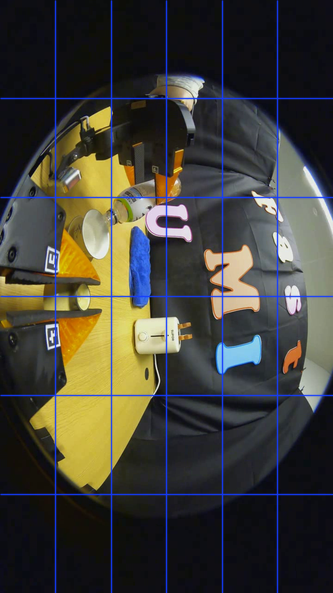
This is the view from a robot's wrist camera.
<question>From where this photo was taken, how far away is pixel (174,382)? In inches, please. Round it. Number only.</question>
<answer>27</answer>
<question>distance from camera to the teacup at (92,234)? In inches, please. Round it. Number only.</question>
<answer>8</answer>
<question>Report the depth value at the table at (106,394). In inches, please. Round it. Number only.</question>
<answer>10</answer>
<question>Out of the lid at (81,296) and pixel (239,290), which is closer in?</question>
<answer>lid at (81,296)</answer>
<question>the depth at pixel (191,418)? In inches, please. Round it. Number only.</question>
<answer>23</answer>
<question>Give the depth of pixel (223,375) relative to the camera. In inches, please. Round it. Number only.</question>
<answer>25</answer>
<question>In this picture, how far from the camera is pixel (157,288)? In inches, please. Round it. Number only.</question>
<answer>33</answer>
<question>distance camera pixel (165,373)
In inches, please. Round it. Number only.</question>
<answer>28</answer>
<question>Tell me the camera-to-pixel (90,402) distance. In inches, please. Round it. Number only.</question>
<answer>8</answer>
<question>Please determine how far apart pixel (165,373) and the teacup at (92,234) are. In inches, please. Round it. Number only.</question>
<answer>29</answer>
